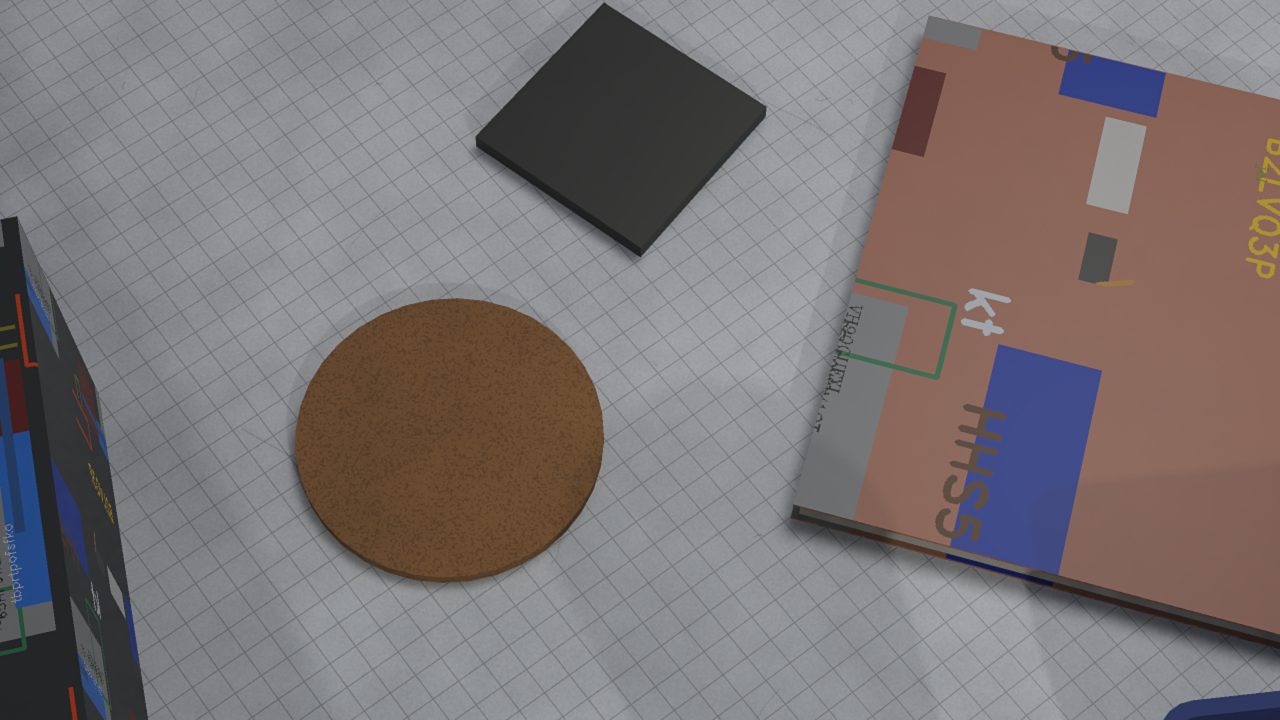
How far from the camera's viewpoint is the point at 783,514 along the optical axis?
0.61 meters

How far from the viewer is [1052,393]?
0.62 meters

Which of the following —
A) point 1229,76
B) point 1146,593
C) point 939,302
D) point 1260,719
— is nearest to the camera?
point 1260,719

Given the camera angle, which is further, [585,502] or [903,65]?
[903,65]

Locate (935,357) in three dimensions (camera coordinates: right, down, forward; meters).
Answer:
(0.083, -0.001, 0.623)

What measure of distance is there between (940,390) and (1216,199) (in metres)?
0.11

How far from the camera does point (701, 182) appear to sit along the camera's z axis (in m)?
0.65

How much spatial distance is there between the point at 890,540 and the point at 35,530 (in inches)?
9.12

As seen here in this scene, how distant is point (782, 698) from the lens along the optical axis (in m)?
0.59

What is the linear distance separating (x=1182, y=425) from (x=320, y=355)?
0.797ft

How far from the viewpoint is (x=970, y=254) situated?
63.8 cm

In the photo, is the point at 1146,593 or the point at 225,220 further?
the point at 225,220

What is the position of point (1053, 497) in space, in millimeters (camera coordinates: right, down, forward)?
(113, 37, 604)

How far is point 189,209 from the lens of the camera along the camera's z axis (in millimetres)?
652

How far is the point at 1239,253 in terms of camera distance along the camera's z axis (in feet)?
2.10

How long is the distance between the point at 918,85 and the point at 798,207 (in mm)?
53

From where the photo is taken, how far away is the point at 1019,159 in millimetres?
653
